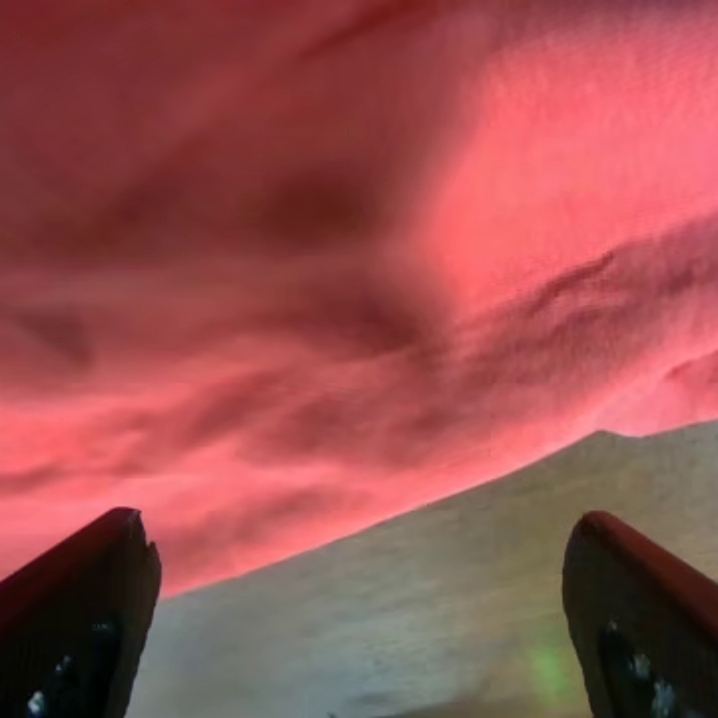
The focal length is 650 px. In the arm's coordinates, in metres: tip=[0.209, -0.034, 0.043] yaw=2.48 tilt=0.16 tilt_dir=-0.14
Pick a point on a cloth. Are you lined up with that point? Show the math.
Cloth: pixel (228, 266)
Where the gripper would land: (392, 398)
Offset right in the image ≈ -0.034 m
Offset up in the image ≈ 0.028 m
Image right, in the arm's axes = (cos(yaw), sin(yaw)) = (cos(2.48), sin(2.48)) = (-0.789, 0.614)
Image up, in the arm's axes = (-sin(yaw), cos(yaw)) = (-0.614, -0.789)
Move = offset right × image right + offset up × image up = -0.034 × (-0.789, 0.614) + 0.028 × (-0.614, -0.789) = (0.010, -0.043) m
Target = tip + move = (0.209, -0.034) + (0.010, -0.043) = (0.219, -0.077) m
Length of the move = √(0.010² + (-0.043)²) = 0.044 m
Lined up (within 0.02 m)? 0.044 ≥ 0.02, so no
